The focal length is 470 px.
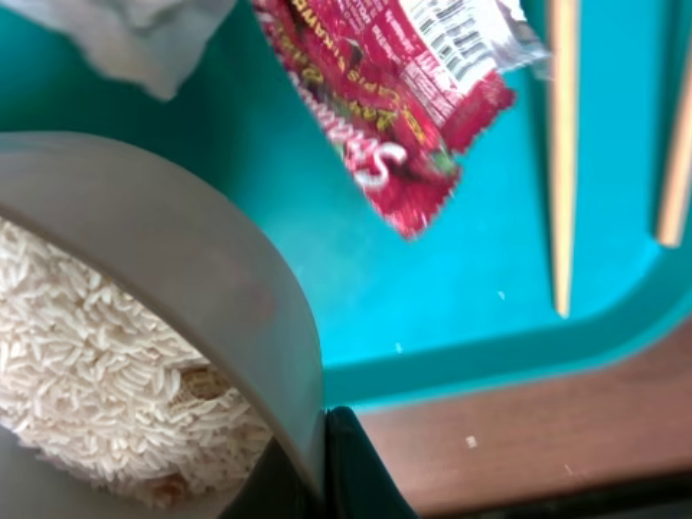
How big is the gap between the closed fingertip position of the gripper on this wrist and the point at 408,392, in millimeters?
108

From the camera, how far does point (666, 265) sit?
0.195 m

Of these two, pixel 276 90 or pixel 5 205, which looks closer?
pixel 5 205

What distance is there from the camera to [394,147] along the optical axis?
4.65 inches

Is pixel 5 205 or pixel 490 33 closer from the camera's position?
pixel 5 205

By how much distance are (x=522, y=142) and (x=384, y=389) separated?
0.109 metres

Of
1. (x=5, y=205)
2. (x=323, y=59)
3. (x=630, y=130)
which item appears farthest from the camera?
(x=630, y=130)

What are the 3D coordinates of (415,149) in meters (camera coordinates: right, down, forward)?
(0.018, -0.029, 0.125)

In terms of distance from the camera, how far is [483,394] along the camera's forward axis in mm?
231

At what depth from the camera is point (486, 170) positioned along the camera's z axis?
6.43 inches

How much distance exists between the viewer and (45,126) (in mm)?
132

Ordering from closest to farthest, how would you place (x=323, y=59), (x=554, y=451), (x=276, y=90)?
(x=323, y=59)
(x=276, y=90)
(x=554, y=451)

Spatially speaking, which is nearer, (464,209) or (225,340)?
(225,340)

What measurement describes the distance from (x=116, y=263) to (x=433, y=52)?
10.2cm

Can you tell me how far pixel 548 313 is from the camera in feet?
0.669

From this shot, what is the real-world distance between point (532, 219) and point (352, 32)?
10.0cm

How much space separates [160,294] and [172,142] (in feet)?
0.293

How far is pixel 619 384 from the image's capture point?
0.244 m

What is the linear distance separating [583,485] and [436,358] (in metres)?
0.165

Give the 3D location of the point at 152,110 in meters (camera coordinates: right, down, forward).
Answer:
(-0.057, -0.044, 0.135)

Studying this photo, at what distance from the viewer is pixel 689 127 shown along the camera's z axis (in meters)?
0.155

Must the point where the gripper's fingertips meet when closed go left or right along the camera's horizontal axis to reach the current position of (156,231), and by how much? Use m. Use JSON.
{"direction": "left", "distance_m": 0.026}

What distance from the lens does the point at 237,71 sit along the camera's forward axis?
13.4 centimetres

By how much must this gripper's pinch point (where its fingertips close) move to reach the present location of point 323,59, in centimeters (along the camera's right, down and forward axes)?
(0.0, -8.2, 1.9)

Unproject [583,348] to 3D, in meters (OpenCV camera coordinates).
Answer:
(0.100, 0.038, 0.203)

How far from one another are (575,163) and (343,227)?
3.33 inches

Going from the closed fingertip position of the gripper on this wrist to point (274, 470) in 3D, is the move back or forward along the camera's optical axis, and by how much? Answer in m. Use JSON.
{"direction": "back", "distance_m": 0.029}
